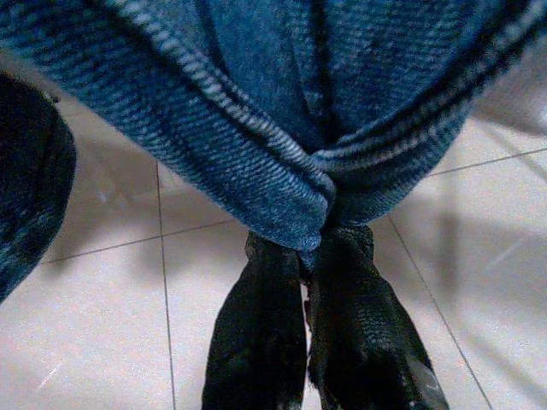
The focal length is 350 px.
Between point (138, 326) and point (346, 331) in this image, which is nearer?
point (346, 331)

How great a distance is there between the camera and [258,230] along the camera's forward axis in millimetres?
68

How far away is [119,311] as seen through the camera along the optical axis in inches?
30.04

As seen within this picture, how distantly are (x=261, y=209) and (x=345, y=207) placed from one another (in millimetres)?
22

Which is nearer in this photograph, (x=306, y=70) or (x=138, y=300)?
(x=306, y=70)

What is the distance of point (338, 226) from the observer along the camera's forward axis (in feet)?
0.266

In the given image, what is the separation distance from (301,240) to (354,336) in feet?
0.072

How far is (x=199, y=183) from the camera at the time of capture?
5.8 centimetres

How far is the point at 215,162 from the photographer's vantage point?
0.056 meters

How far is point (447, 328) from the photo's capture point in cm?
70.7

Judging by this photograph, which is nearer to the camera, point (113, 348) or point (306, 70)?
point (306, 70)

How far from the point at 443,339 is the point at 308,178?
776 mm

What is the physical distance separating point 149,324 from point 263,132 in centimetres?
79.0

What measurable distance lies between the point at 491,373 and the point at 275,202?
80.0cm

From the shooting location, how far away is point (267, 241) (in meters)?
0.079

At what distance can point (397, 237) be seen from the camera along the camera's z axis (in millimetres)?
826

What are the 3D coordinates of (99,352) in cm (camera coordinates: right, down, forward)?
(-36.6, 31.8, 71.6)

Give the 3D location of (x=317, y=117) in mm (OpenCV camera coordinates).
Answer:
(8, -15, 61)

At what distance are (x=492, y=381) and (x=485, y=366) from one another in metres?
0.025

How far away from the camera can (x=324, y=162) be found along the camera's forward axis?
0.061 meters

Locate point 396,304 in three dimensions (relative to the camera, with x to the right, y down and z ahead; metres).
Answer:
(0.024, 0.020, 0.065)
